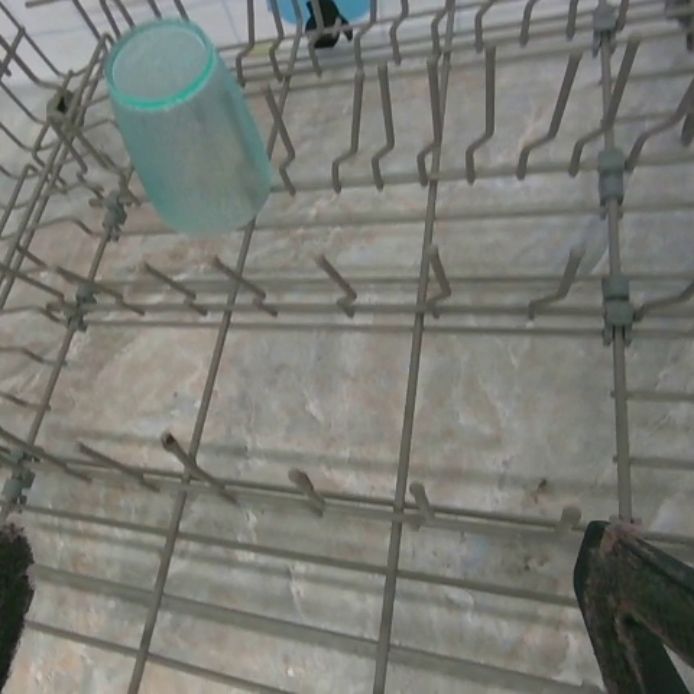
The arm's lateral step to align the jaws with the dish rack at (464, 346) is 9 cm to the right.
